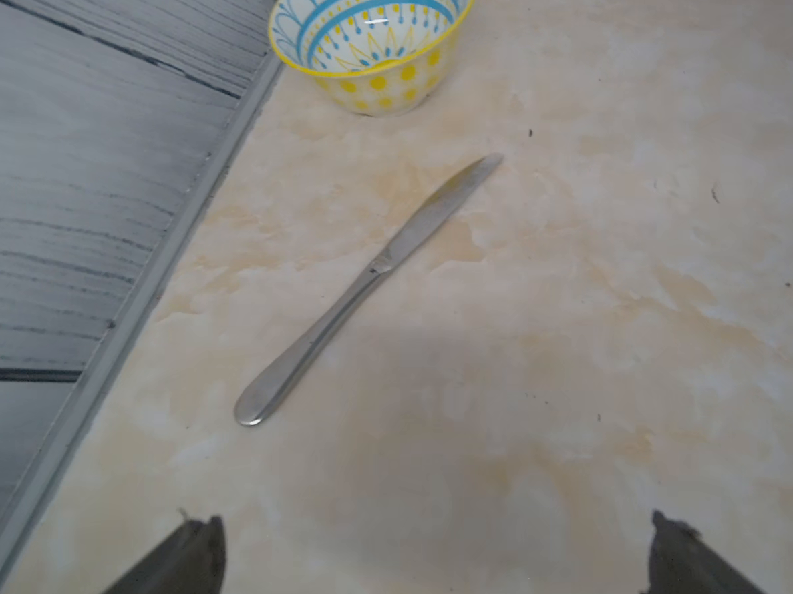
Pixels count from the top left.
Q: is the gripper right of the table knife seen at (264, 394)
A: yes
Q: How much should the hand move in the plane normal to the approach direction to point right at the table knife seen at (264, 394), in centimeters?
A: 7.0 cm left; 5.0 cm down
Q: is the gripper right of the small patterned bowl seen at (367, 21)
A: yes
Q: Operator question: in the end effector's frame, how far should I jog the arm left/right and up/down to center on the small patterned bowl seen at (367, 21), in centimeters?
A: 3.4 cm left; 9.8 cm up
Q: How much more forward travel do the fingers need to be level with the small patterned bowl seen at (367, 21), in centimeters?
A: roughly 29.5 cm
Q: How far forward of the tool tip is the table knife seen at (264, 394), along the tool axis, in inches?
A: roughly 4.0 in
